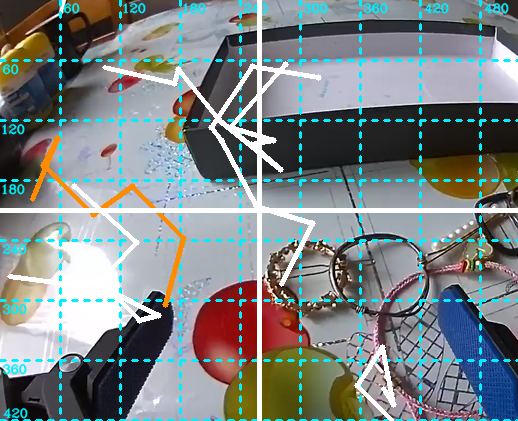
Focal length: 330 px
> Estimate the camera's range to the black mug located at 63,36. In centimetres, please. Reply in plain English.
Maybe 42.6 cm.
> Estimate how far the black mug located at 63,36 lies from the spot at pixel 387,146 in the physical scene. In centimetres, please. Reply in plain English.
About 54.3 cm.
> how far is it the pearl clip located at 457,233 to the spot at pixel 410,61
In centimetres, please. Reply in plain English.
My estimate is 21.5 cm.
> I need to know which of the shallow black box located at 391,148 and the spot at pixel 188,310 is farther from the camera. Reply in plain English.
The shallow black box located at 391,148, by depth.
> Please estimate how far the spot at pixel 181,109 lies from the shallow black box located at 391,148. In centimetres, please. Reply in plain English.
~19.3 cm
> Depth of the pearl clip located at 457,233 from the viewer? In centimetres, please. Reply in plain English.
Around 14.1 cm.
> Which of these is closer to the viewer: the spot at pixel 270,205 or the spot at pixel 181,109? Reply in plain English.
It's the spot at pixel 270,205.
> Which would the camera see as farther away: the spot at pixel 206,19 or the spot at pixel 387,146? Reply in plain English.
The spot at pixel 206,19 is further.
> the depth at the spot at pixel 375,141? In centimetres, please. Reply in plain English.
17.9 cm or so.
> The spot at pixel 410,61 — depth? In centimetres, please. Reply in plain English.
Close to 27.5 cm.
